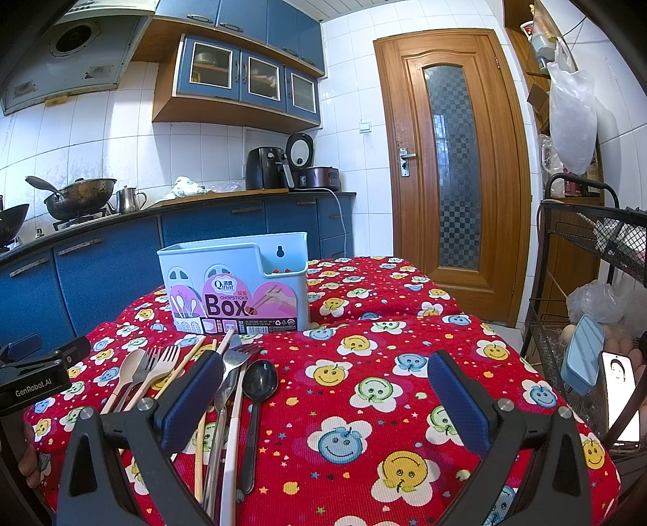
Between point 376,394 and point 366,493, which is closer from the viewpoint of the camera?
point 366,493

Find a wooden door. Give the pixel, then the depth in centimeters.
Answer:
[453, 170], 117.4 centimeters

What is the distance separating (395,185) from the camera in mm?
1391

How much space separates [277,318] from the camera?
28.1 cm

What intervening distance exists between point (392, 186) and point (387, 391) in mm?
1445

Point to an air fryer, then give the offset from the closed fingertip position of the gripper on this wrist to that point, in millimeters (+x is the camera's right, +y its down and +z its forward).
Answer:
[265, 168], offset (-317, -639, 1078)

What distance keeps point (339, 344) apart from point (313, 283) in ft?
0.67

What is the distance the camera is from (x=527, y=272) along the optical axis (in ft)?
3.54

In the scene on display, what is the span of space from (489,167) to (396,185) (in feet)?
1.95

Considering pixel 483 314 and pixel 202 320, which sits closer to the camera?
pixel 202 320

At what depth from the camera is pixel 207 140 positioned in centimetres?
117.1

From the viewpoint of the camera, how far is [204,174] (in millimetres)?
1211

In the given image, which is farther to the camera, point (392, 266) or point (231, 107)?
point (231, 107)

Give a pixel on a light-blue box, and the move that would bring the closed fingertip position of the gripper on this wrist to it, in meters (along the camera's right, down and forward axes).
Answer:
(239, 283), offset (-0.096, -0.033, 0.135)

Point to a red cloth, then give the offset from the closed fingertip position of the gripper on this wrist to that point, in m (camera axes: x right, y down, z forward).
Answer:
[364,465], offset (0.021, 0.067, -0.020)

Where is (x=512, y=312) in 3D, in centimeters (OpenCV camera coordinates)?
(114.6, 19.5, 118.5)

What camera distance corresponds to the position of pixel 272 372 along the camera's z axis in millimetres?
188

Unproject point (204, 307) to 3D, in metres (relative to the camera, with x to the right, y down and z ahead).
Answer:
(-0.143, 0.032, 0.272)

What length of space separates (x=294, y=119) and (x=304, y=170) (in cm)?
37.3

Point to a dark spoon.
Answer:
(259,382)

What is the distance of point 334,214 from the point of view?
1450 mm

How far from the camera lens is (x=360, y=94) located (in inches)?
51.72
